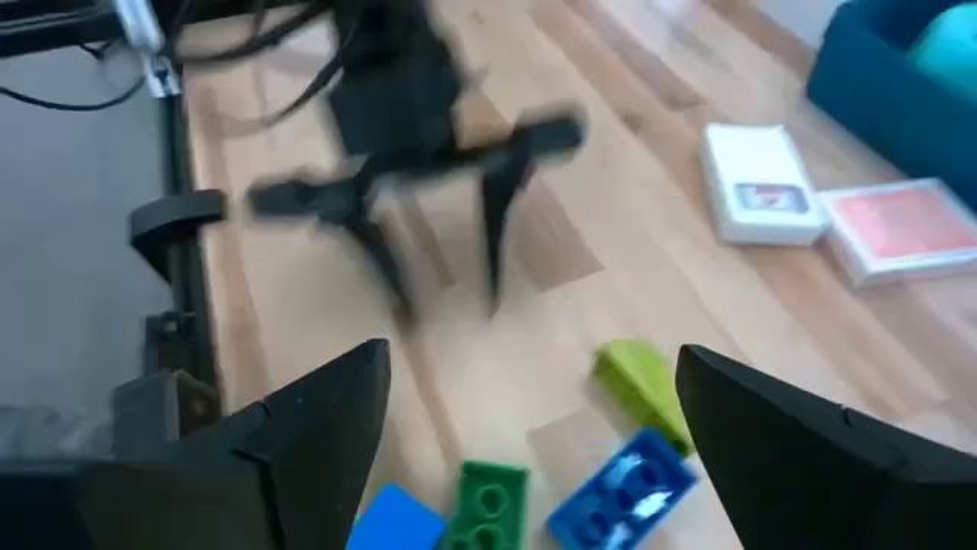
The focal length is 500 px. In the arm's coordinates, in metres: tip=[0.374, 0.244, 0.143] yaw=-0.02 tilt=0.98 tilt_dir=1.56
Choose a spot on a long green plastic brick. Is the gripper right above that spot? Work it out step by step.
Long green plastic brick: at (490, 504)
Spot straight below the gripper: (518, 494)
Offset right in the image ≈ -0.013 m
Offset up in the image ≈ -0.004 m
Image right, in the arm's axes = (cos(yaw), sin(yaw)) = (cos(-0.02), sin(-0.02)) = (1.000, -0.020)
Image up, in the arm's axes = (-sin(yaw), cos(yaw)) = (0.020, 1.000)
Move = offset right · image right + offset up · image up = -0.013 · (1.000, -0.020) + (-0.004) · (0.020, 1.000) = (-0.013, -0.004) m
Target = tip + move = (0.374, 0.244) + (-0.013, -0.004) = (0.361, 0.240) m
Distance to move = √((-0.013)² + (-0.004)²) = 0.014 m
Lined up (within 0.02 m)? 0.014 < 0.02, so yes
